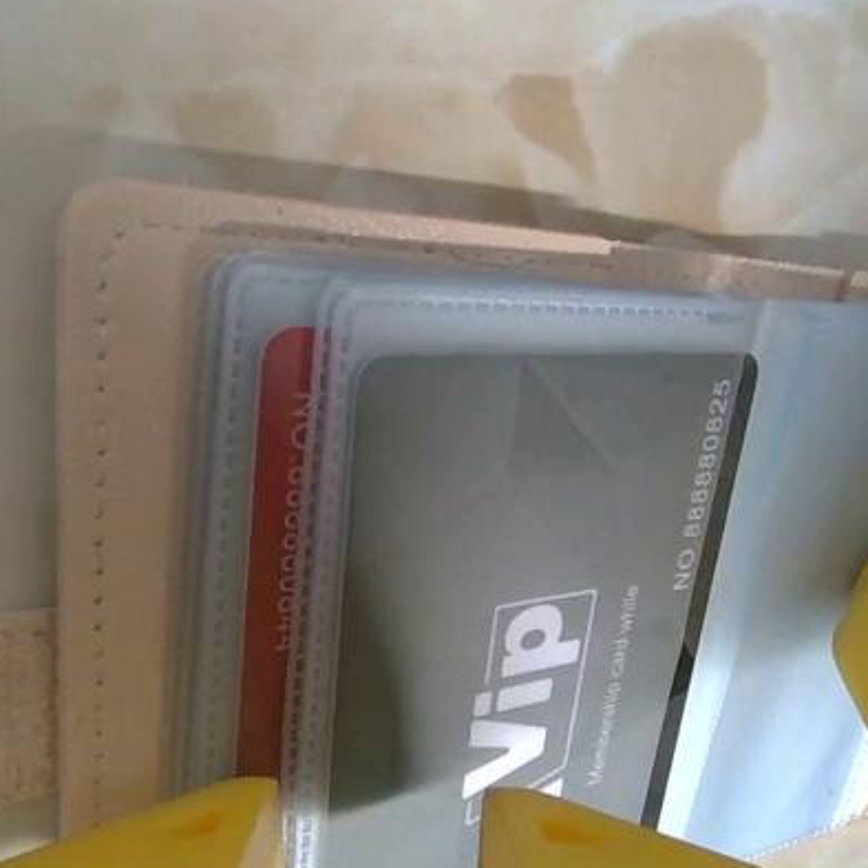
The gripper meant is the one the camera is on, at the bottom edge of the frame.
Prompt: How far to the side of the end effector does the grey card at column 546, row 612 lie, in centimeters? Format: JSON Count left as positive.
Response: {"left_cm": -1.9}

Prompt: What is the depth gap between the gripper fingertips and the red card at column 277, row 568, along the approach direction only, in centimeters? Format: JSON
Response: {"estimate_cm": 0.6}

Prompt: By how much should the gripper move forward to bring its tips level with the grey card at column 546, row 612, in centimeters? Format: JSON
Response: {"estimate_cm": 1.9}

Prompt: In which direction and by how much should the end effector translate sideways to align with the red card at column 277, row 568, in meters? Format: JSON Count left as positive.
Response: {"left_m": 0.011}

